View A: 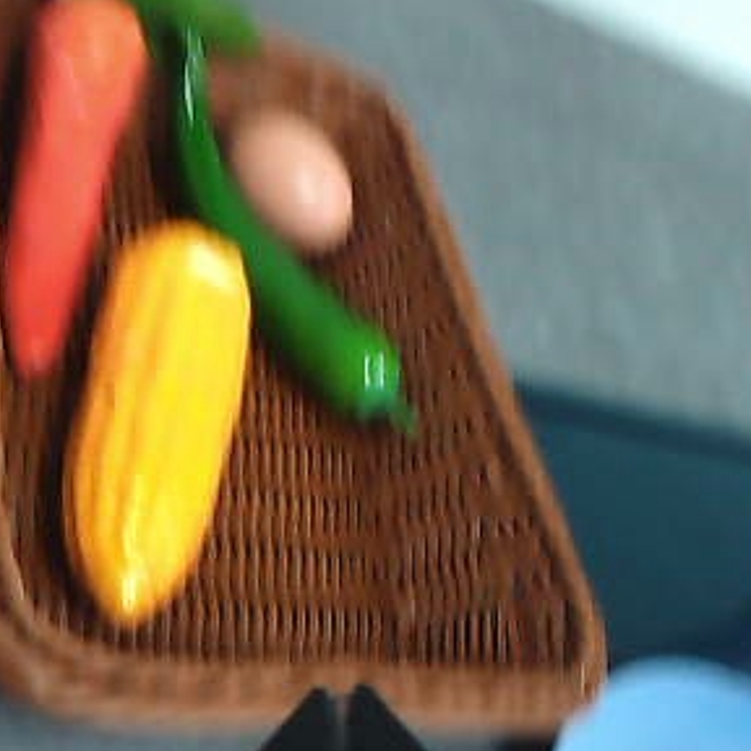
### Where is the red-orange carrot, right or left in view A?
left

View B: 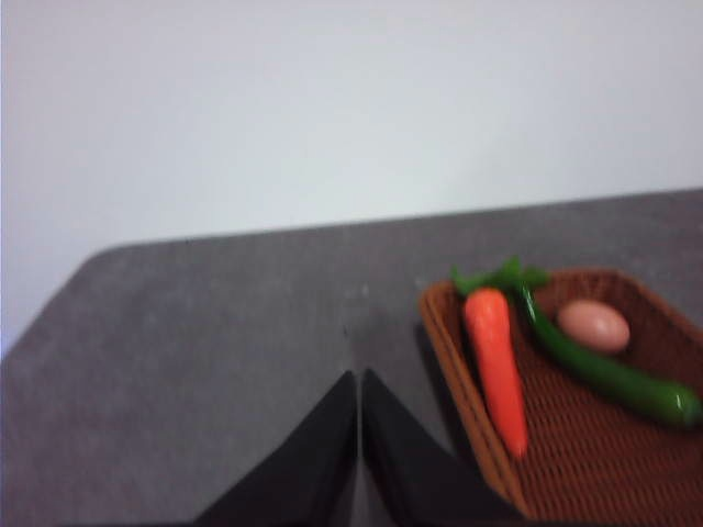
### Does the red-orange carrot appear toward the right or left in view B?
right

